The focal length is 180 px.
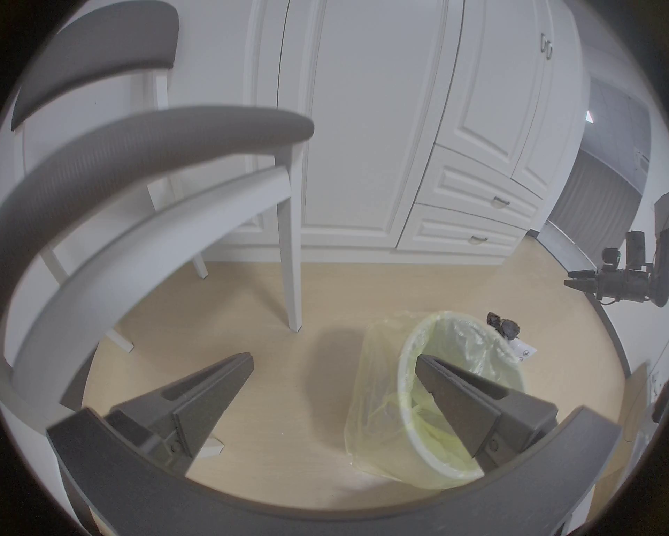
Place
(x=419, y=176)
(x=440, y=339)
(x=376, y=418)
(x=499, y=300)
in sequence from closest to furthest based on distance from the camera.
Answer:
(x=376, y=418)
(x=440, y=339)
(x=419, y=176)
(x=499, y=300)

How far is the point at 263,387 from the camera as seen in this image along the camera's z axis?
33.5cm

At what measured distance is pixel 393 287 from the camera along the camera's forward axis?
2.002ft

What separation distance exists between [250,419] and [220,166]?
578 mm

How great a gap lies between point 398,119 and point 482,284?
2.517 ft

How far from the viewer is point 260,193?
6.21 inches

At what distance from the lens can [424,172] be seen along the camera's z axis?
1.459ft

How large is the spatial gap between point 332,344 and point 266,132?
443 millimetres

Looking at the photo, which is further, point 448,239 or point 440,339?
point 448,239

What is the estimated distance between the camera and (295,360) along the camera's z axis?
39.2 centimetres

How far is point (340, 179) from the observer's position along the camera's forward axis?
1.448ft

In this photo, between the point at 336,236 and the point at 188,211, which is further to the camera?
the point at 336,236

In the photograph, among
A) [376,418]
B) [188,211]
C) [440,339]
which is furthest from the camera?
[440,339]

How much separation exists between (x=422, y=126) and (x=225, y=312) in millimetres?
723

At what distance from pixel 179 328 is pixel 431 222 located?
0.846 meters

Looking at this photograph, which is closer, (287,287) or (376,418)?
(376,418)

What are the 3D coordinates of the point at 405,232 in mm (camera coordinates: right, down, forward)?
(245, -123, 588)

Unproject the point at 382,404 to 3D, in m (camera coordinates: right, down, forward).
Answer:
(0.055, 0.155, 0.172)

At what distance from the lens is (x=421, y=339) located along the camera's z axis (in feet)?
0.740

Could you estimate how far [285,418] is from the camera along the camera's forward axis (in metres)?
0.296

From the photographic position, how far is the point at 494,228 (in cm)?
61.3

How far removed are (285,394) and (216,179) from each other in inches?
21.27

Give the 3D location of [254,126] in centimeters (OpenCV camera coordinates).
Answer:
(-5.4, -9.6, 9.6)
